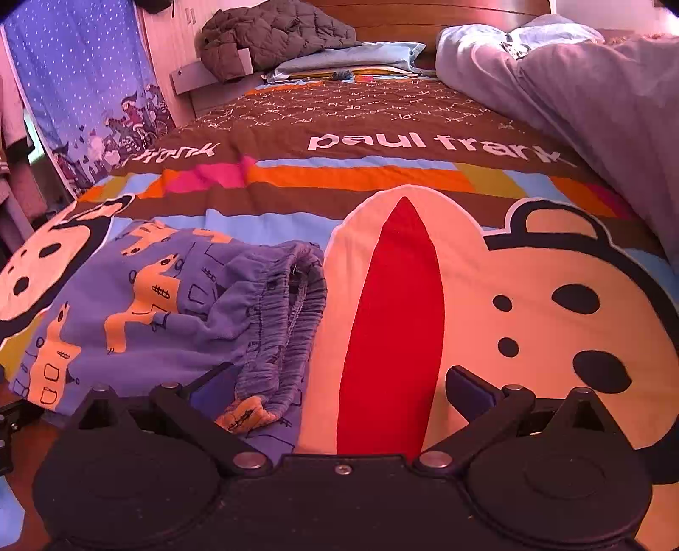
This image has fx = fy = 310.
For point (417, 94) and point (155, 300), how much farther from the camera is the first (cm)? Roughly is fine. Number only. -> 54
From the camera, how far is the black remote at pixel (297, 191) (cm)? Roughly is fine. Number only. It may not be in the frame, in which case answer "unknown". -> unknown
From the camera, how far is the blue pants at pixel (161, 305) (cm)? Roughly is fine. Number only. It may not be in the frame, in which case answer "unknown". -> 17
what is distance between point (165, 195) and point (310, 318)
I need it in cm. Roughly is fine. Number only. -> 33
